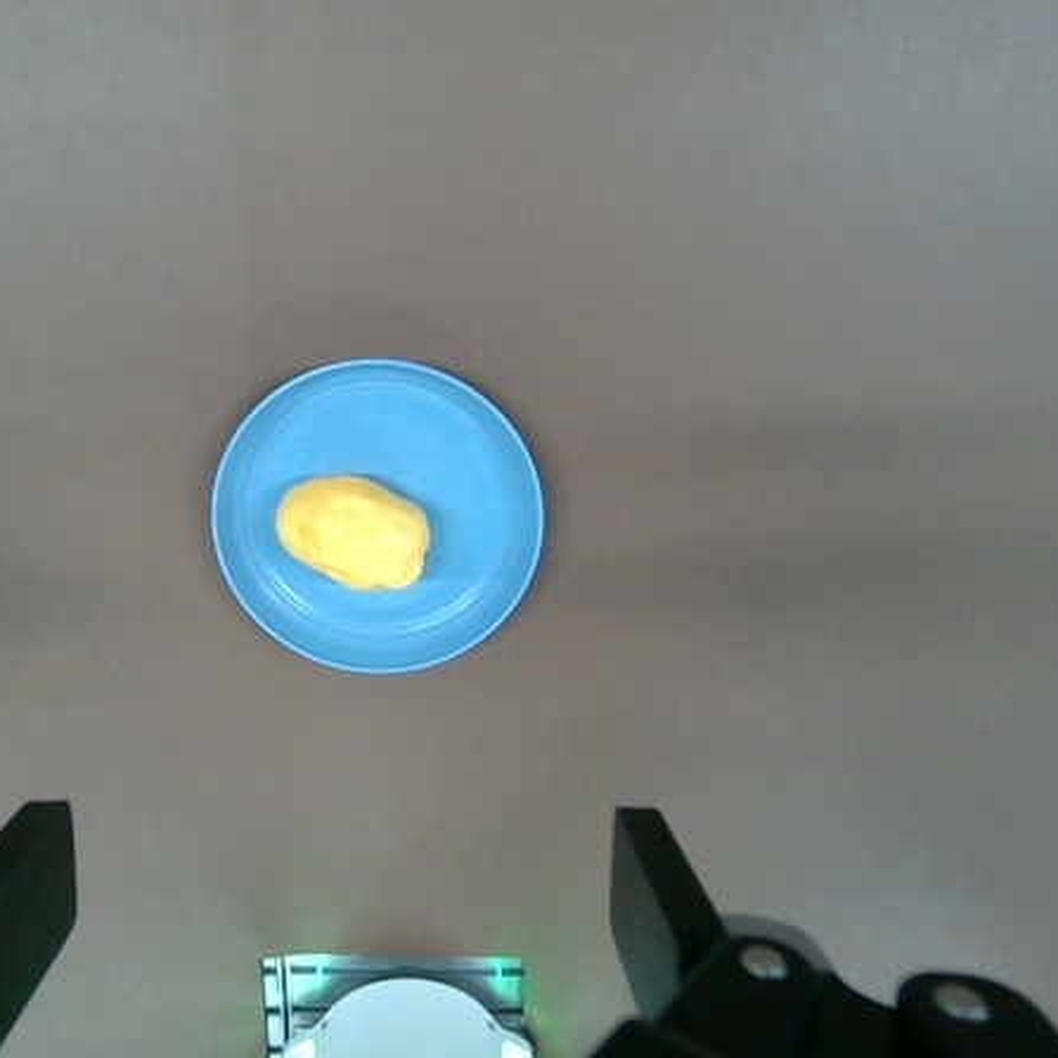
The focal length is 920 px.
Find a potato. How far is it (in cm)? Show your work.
Pixel: (351, 529)
Edges: (284, 495), (421, 564)
Size in pixels = sqrt((421 - 284)^2 + (564 - 495)^2) = 153 px
Actual size ≈ 8.9 cm
Depth = focal length * actual size / size in pixels = 920 * 8.9 / 153 = 53.5 cm
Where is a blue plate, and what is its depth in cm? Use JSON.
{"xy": [467, 609], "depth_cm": 57.0}
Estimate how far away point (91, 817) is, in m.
0.64
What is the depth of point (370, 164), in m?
0.51
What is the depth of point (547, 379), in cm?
53.9
